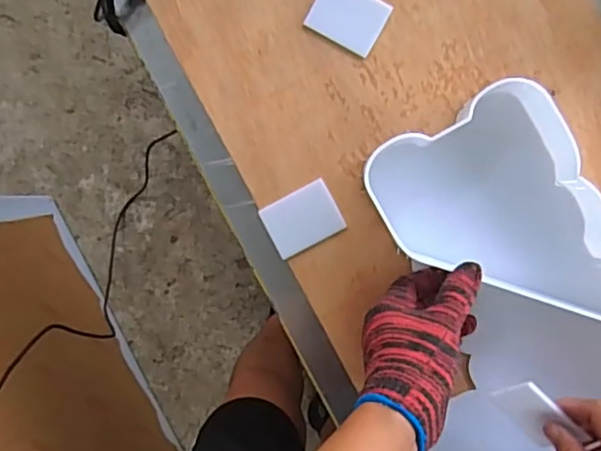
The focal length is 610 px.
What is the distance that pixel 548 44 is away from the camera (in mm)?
518

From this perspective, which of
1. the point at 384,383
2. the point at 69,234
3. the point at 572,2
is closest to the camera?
the point at 384,383

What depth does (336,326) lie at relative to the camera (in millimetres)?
545

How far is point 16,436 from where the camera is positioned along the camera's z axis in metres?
0.889

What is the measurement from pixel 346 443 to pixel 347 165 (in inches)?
9.61

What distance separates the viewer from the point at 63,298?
3.806 ft

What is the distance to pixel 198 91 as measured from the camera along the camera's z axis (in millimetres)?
547

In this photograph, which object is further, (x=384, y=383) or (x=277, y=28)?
(x=277, y=28)

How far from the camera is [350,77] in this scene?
0.532 metres

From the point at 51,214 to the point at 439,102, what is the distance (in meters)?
0.990

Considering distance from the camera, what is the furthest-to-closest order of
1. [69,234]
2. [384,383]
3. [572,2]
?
[69,234] > [572,2] > [384,383]

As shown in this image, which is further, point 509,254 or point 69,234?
point 69,234

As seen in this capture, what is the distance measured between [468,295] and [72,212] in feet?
3.584

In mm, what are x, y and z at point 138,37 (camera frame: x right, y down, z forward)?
(-152, -176, 566)

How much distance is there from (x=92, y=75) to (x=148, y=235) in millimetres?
371

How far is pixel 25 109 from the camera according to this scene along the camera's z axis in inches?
53.37

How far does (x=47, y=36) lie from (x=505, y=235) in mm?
1162

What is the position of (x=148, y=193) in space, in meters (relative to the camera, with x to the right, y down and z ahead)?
(-0.329, -0.070, 1.317)

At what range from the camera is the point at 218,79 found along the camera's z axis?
541 millimetres

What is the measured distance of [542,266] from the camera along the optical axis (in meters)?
0.537

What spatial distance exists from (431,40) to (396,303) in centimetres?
23.0

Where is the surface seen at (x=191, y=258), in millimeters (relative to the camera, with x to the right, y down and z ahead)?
(-235, 71, 1314)

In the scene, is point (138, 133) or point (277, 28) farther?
point (138, 133)
